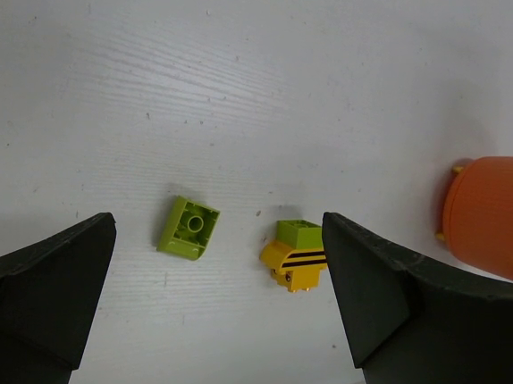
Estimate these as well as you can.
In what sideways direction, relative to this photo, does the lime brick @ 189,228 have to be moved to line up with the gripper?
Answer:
Right
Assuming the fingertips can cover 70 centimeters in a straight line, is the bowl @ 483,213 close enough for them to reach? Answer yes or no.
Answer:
Yes
